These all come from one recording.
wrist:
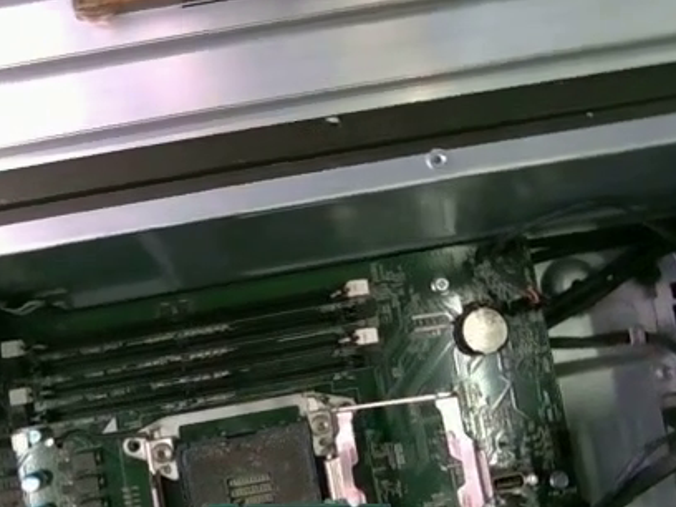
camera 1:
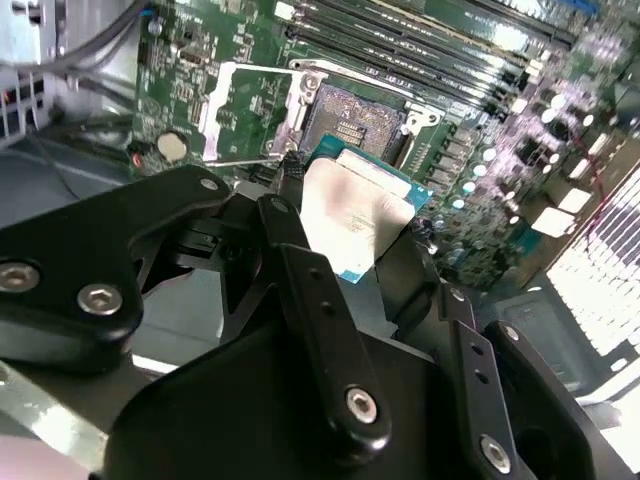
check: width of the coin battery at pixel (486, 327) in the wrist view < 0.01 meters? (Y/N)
N
